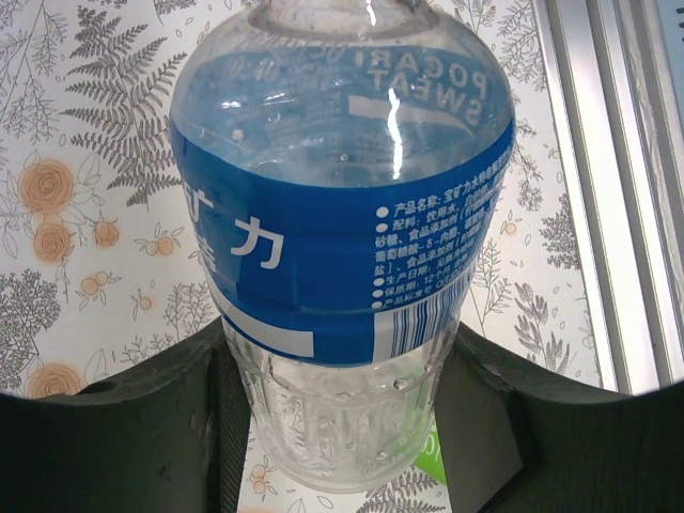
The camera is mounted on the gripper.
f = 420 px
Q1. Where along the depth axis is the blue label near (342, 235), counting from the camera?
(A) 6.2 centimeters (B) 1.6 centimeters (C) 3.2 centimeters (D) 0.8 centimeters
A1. A

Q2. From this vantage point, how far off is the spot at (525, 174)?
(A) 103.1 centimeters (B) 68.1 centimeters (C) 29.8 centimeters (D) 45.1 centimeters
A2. C

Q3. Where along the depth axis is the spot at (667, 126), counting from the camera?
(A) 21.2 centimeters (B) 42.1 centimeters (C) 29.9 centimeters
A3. C

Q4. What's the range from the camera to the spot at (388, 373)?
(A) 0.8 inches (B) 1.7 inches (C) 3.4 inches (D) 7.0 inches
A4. C

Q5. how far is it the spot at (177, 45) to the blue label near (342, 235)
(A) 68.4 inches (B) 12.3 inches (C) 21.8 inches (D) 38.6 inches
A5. B

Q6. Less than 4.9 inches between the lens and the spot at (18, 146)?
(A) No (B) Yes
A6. A

